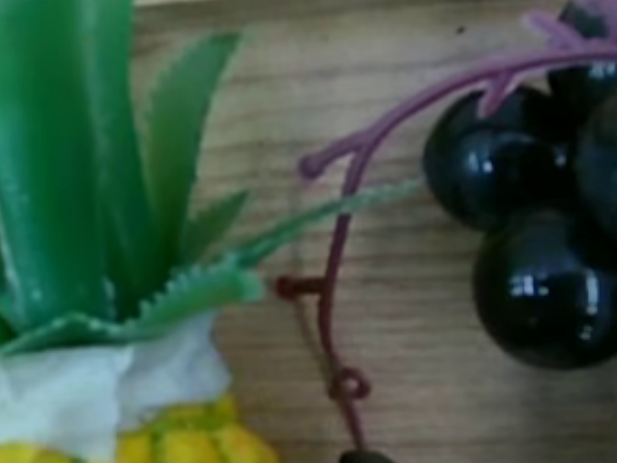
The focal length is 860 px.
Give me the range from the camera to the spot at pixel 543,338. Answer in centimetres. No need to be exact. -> Estimated at 10 centimetres.
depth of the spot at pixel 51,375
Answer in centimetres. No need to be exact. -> The depth is 9 centimetres.
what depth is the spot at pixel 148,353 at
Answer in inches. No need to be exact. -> It's 4 inches away.
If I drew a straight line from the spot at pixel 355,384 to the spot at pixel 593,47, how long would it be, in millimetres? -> Close to 64 millimetres.
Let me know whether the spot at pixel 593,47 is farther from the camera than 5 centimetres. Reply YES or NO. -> YES
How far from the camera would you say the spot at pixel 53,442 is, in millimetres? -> 91 millimetres from the camera.
